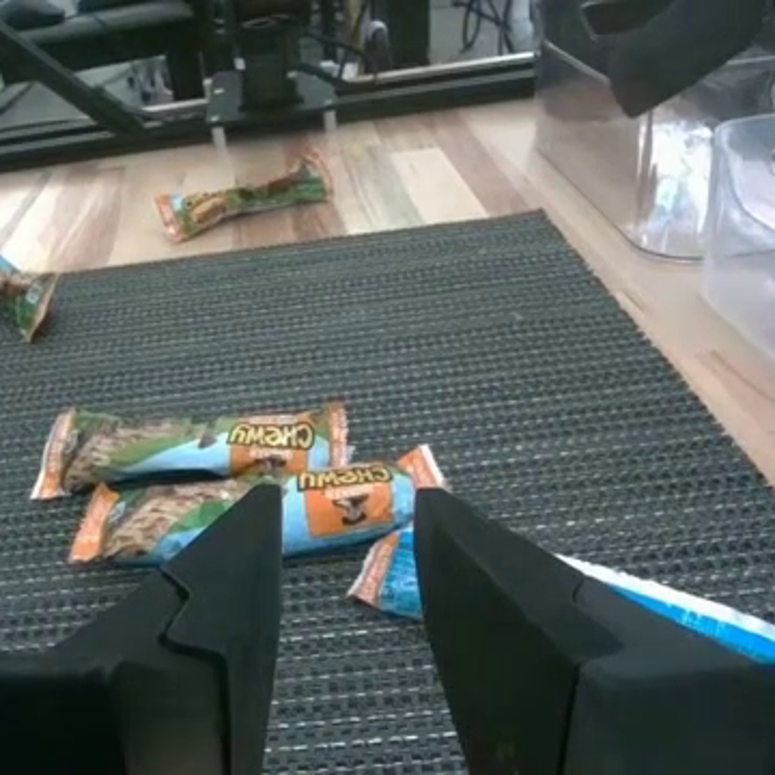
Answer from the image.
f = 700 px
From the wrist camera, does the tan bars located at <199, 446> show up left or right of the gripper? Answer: left
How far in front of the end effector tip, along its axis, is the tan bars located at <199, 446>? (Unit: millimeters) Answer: 159 mm
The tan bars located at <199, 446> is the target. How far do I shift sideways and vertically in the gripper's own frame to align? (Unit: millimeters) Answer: left: 46 mm, down: 63 mm
